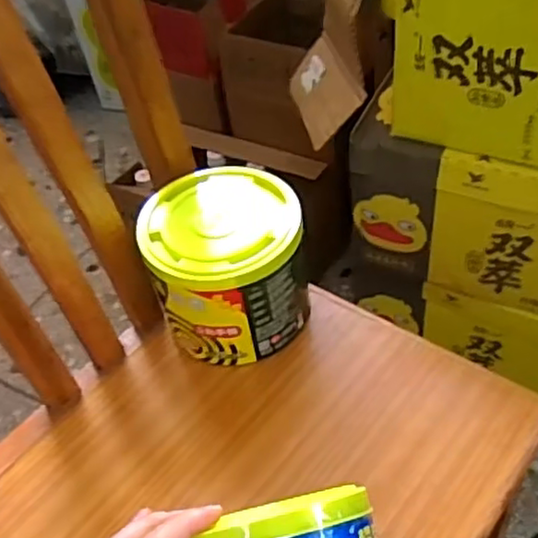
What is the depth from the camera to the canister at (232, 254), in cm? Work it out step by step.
Opposite edges: (226, 166), (226, 366)
True size across the line of sight ≈ 17.8 cm
Size in pixels = 366 - 166 = 200 px
Focal length ≈ 660 px
Distance = focal length * true size / size in pixels = 660 * 17.8 / 200 = 58.7 cm
